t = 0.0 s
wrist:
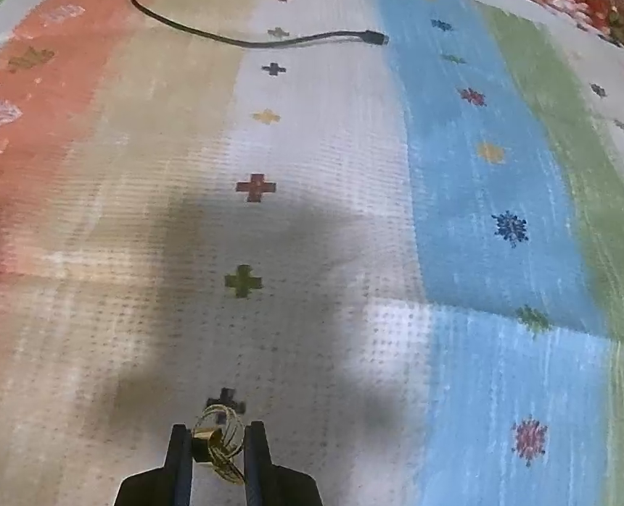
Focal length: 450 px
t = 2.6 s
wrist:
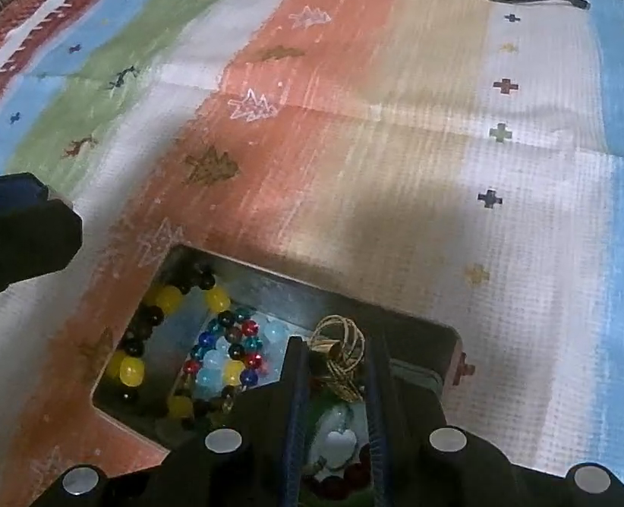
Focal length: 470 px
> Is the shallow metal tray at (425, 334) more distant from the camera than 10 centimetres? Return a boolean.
True
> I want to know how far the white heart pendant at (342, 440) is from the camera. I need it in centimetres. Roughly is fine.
22 centimetres.
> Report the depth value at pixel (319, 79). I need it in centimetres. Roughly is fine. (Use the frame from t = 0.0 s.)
28 centimetres.
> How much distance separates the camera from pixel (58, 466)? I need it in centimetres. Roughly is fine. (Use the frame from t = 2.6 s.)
22 centimetres.
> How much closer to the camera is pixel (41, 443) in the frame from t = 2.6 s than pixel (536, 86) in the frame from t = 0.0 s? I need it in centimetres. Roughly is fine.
11 centimetres.
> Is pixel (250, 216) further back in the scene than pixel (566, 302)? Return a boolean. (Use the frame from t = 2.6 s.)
True
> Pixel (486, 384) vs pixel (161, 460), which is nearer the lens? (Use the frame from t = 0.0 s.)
Pixel (161, 460).
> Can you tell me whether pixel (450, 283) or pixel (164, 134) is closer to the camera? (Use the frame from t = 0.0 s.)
Pixel (450, 283).
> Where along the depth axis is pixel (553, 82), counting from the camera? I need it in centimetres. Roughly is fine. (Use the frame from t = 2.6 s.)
32 centimetres.
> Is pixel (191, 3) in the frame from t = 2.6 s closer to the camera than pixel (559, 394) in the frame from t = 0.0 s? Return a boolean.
False
